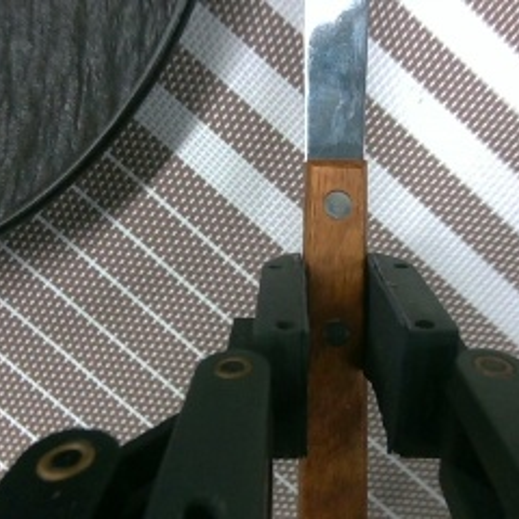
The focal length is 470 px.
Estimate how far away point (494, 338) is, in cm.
13.7
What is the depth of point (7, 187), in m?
0.116
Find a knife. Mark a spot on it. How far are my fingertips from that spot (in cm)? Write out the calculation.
Where the fingertips would meet: at (336, 291), depth ≈ 11.4 cm
Knife: at (336, 232), depth ≈ 9.2 cm
Forward = object depth − fingertip depth = 9.2 − 11.4 = -2.2 cm
Right of the fingertips ≈ -0.2 cm
Down from the fingertips ≈ -1.3 cm
Total distance = √(forward² + right² + down²) = √((-2.2)² + (-0.2)² + (-1.3)²) = 2.6 cm
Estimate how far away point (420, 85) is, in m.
0.130
